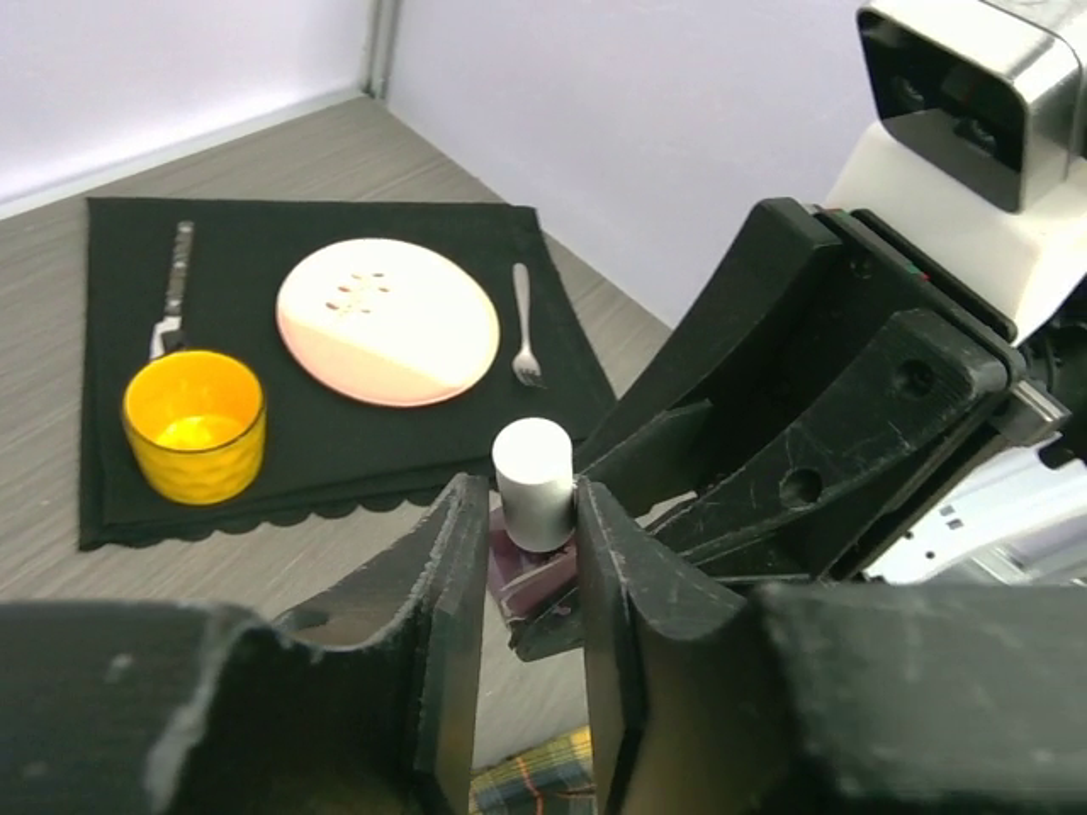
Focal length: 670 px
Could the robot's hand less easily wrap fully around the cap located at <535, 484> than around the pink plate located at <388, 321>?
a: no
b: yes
a: no
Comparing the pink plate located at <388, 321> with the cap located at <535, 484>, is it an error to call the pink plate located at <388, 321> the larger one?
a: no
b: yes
a: no
